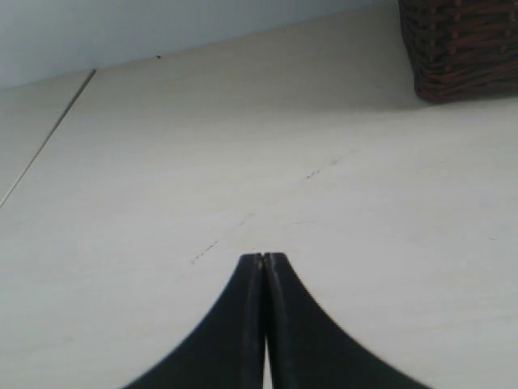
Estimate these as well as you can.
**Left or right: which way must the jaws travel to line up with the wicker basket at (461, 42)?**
It's right for the wicker basket at (461, 42).

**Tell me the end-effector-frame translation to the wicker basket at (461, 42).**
Move the gripper 0.176m right, 0.058m up and 0.268m forward.

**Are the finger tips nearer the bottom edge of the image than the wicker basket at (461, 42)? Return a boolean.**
True.

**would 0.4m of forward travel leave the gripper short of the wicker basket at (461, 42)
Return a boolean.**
false

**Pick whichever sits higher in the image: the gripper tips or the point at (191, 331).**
The gripper tips are higher in the image.

